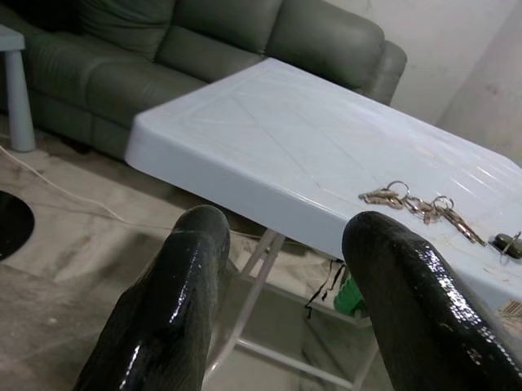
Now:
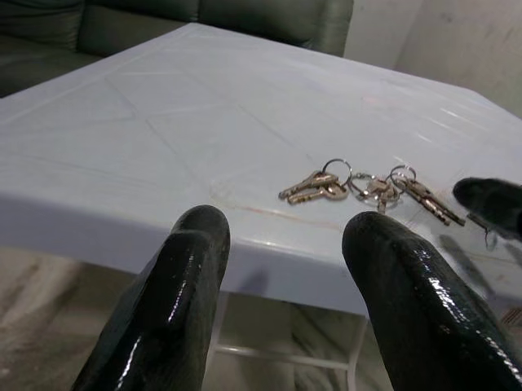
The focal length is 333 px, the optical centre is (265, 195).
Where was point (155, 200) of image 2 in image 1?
[285, 180]
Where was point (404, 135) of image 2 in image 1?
[445, 180]
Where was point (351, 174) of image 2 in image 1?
[407, 194]
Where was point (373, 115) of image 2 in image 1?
[420, 160]
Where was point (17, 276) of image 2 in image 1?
[73, 242]
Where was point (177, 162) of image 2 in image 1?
[291, 161]
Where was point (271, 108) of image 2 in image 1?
[343, 139]
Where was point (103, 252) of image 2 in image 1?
[249, 205]
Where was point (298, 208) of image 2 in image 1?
[372, 206]
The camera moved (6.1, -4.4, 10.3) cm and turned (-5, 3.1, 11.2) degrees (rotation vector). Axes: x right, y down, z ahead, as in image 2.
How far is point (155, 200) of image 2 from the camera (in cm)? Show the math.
Match in image 1: (285, 180)
Lens distortion: small
With the camera's turn undone = (285, 180) rotated by (5, -3.1, -11.2) degrees = (261, 149)
Parallax in x = 261 - 155 = 106 px
Pixels from centre = 261 - 265 = -4 px
Depth = (focal length * move right - pixels from centre * move ahead) / parallax = (333 * 6.1 - (-4) * 10.3) / 106 = (2031.3 - (-41.2)) / 106 = 2072.5 / 106 = 19.6 cm
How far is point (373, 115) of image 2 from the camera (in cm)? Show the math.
Match in image 1: (420, 160)
Lens distortion: small
With the camera's turn undone = (420, 160) rotated by (5, -3.1, -11.2) degrees = (389, 104)
Parallax in x = 389 - 373 = 16 px
Pixels from centre = 389 - 265 = 124 px
Depth = (focal length * move right - pixels from centre * move ahead) / parallax = (333 * 6.1 - 124 * 10.3) / 16 = (2031.3 - 1277.2) / 16 = 754.1 / 16 = 47.1 cm
